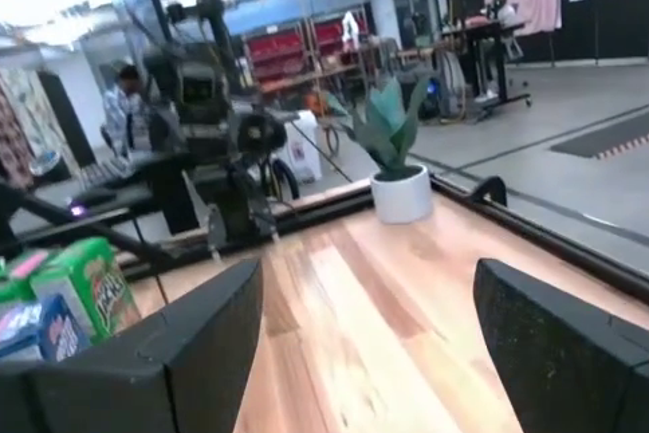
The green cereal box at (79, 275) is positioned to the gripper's left.
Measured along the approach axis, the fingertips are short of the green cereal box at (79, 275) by ten inches.
